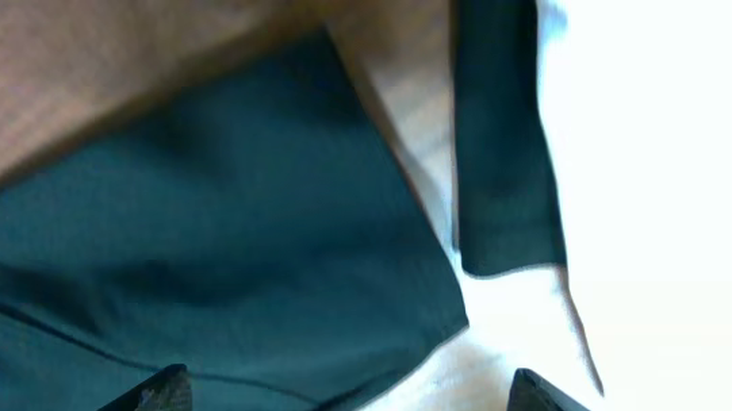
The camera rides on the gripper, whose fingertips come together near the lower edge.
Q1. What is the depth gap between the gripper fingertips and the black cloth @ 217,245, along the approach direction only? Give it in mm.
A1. Estimated 59mm.

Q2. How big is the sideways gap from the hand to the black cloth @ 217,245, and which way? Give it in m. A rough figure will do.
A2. Approximately 0.04m to the left.

